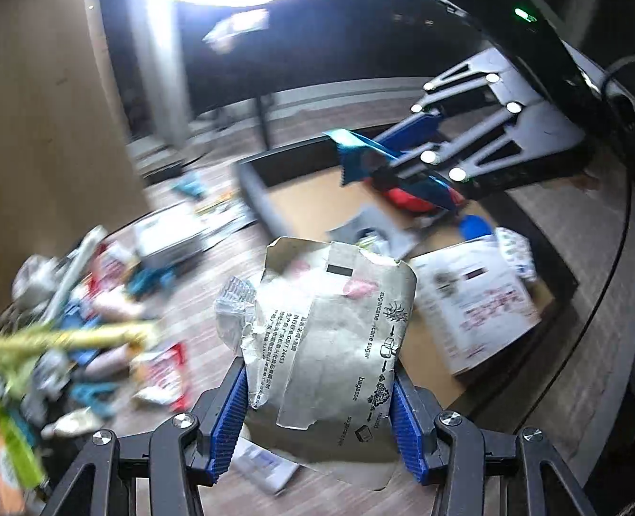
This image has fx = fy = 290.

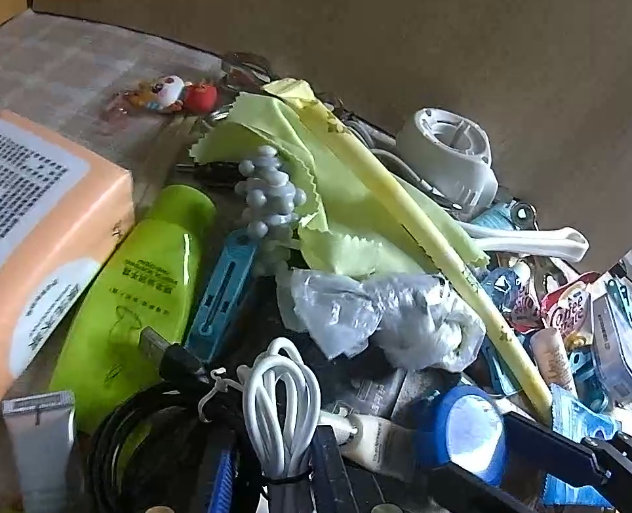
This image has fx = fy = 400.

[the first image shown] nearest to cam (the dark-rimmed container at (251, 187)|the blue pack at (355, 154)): The blue pack.
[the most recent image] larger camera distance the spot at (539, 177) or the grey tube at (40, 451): The spot at (539, 177).
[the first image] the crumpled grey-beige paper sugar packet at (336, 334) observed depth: 10 cm.
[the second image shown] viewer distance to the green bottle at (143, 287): 14 cm.
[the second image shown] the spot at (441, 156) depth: 22 cm.
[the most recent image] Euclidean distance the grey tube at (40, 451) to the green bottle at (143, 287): 7 cm.
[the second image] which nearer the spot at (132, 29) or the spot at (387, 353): The spot at (387, 353).
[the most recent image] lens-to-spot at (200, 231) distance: 16 cm.
